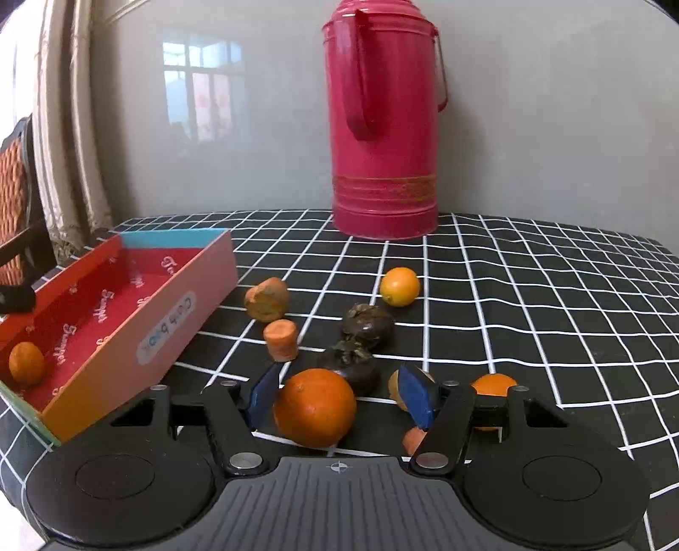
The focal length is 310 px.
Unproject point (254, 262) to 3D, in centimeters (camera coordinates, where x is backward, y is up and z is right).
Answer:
(-35.1, 3.6, -9.4)

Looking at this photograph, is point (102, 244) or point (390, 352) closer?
point (390, 352)

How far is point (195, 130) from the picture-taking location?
0.499 meters

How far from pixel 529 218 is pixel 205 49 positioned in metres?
0.652

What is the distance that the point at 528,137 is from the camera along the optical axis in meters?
0.389

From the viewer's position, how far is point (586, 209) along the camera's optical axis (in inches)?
16.19

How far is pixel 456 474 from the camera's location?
0.176ft

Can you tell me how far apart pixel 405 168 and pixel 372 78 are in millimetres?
113

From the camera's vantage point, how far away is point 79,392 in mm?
121

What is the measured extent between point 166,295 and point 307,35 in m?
0.462

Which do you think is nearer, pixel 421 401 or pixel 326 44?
pixel 421 401

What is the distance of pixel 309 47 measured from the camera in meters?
0.394

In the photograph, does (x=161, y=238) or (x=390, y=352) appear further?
(x=161, y=238)

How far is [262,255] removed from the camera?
36.5 centimetres

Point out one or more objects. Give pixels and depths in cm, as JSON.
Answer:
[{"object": "black white-checked tablecloth", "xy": [531, 296], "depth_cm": 25.9}, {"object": "tall pink thermos flask", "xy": [384, 123], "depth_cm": 31.2}, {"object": "small yellow-orange citrus", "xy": [399, 287], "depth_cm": 24.6}, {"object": "large round orange", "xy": [314, 407], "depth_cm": 13.6}]

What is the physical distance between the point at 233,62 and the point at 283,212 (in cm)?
30.0

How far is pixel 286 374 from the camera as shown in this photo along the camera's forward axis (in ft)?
0.662

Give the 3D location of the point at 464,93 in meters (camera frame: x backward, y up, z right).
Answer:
(-0.384, 0.306, 0.193)
